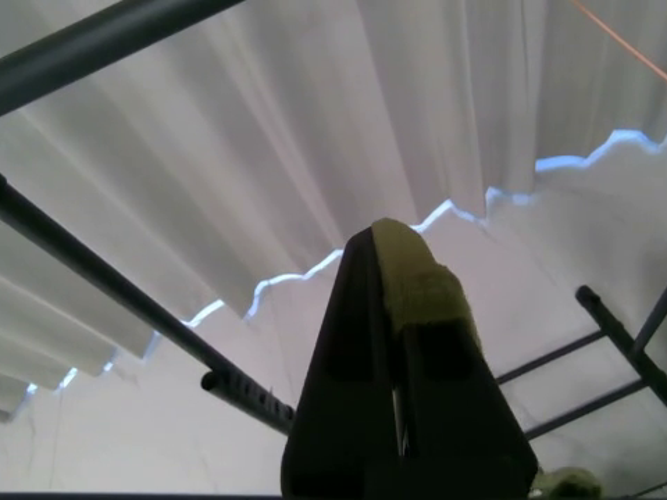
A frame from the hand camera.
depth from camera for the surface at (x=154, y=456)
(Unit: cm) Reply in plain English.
Roughly 129.4cm from the viewpoint.
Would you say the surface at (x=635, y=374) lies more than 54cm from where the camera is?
Yes.
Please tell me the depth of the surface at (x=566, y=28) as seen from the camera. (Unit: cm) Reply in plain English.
That's 104.1cm.
